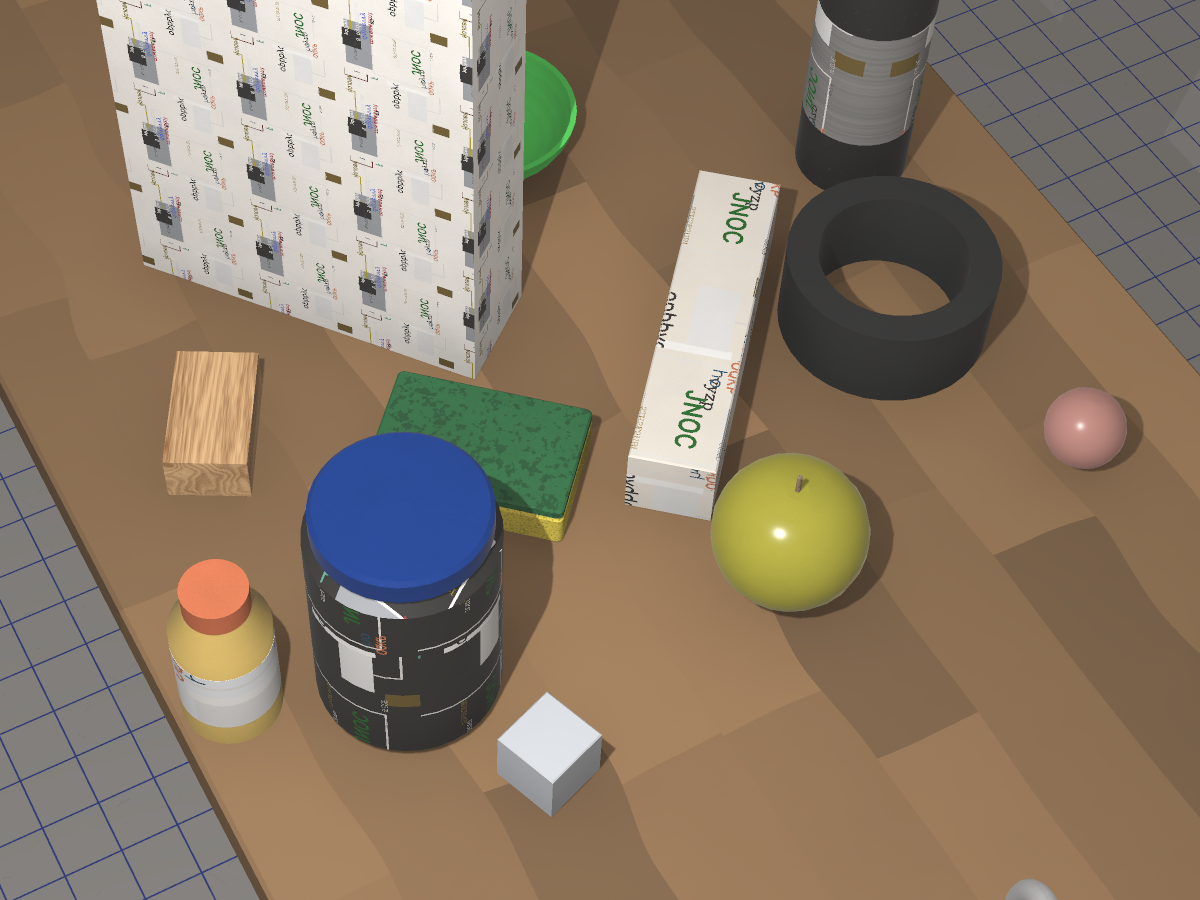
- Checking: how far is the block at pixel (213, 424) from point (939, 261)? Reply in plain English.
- ~37.9 centimeters
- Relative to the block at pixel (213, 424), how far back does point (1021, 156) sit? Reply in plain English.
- Around 127.7 centimeters deeper.
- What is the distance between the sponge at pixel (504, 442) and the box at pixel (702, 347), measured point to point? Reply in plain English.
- ~10.8 centimeters
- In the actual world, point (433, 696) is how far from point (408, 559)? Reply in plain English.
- approx 8.8 centimeters
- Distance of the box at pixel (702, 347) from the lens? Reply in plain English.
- Maybe 116.6 centimeters.
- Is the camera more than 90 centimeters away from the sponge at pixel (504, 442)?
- Yep.
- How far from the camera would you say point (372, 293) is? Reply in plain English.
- 117.7 centimeters, roughly.
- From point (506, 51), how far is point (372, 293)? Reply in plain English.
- It comes to 16.7 centimeters.
